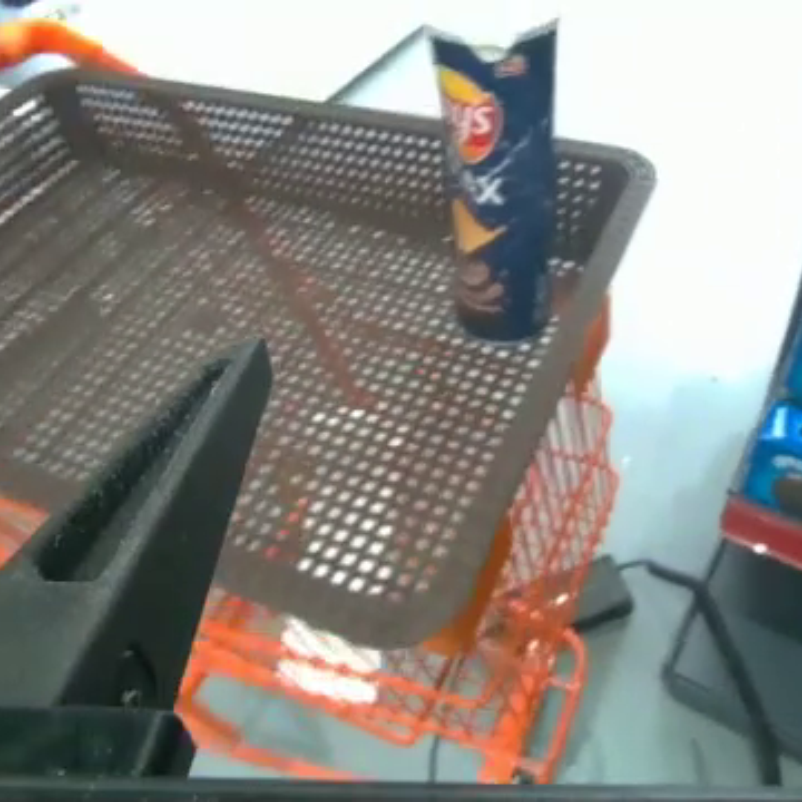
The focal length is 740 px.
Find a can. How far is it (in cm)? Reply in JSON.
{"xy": [491, 79], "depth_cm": 32.5}
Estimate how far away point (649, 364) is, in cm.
132.1
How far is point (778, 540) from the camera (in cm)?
67.4
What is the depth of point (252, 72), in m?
1.727
